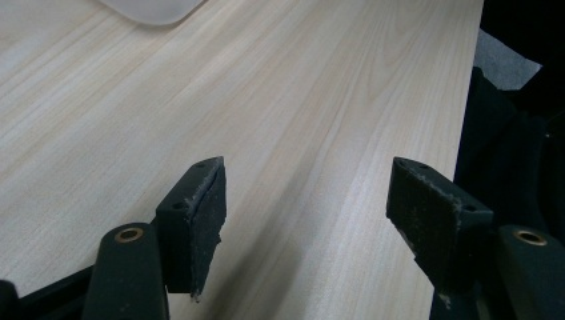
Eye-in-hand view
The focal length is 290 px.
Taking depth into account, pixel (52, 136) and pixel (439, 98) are 23.6 cm apart.
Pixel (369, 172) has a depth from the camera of 16.6 cm.
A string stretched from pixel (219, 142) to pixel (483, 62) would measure 175.0 cm.
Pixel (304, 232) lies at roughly 14.0 cm from the camera.
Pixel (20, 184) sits 11.5 cm from the camera.
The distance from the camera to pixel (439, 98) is 21.3 cm.
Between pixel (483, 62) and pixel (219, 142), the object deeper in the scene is pixel (483, 62).
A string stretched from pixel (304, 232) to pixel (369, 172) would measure 5.5 cm.
